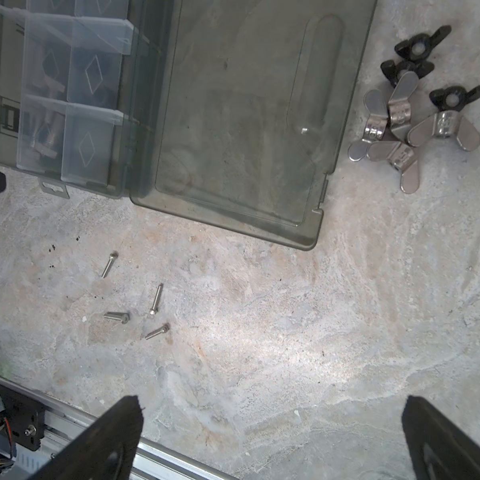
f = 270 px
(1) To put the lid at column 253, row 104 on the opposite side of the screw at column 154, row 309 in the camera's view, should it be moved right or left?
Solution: left
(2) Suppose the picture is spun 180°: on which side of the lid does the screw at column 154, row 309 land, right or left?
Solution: right
